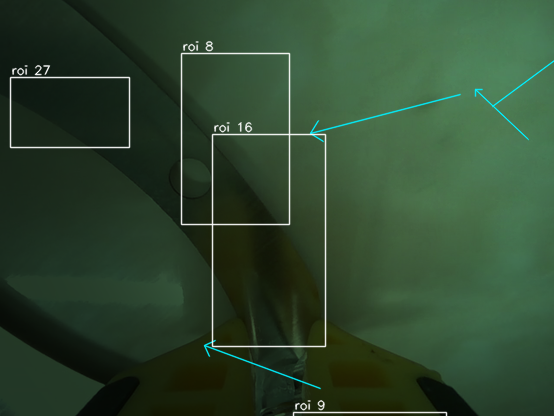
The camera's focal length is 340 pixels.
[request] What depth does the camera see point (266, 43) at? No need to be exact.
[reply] about 68 millimeters
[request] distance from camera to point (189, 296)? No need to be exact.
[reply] about 90 millimeters
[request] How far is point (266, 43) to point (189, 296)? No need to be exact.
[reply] about 64 millimeters
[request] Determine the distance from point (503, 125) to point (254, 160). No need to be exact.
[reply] about 58 millimeters
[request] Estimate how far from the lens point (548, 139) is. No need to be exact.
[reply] about 79 millimeters
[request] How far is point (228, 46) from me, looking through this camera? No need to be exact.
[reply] about 67 millimeters
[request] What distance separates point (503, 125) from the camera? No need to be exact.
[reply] about 77 millimeters
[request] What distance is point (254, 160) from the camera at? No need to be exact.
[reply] about 77 millimeters
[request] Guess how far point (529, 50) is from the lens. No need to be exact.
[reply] about 71 millimeters
